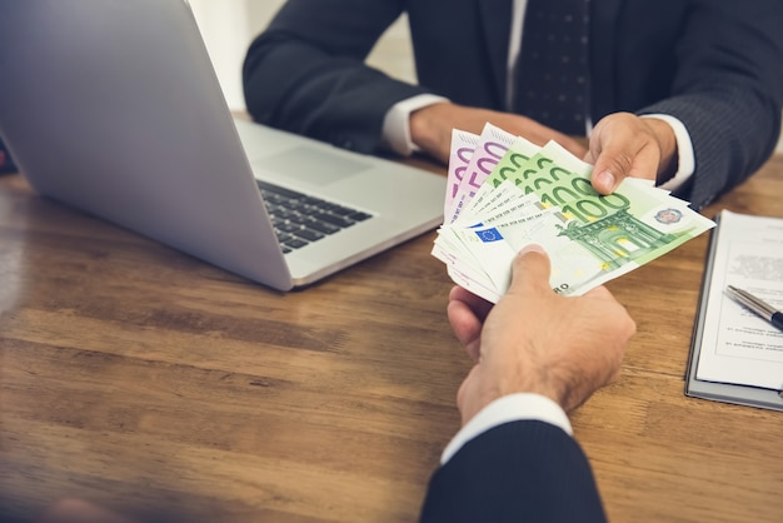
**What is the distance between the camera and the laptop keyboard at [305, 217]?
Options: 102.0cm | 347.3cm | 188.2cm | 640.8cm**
102.0cm

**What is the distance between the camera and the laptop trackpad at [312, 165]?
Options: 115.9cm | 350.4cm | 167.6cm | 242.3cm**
115.9cm

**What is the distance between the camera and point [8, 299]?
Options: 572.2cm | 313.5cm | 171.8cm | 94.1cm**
94.1cm

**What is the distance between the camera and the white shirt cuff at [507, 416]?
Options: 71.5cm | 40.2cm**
71.5cm

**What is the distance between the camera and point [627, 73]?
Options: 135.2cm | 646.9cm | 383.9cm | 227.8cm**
135.2cm

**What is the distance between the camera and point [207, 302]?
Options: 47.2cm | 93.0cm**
93.0cm

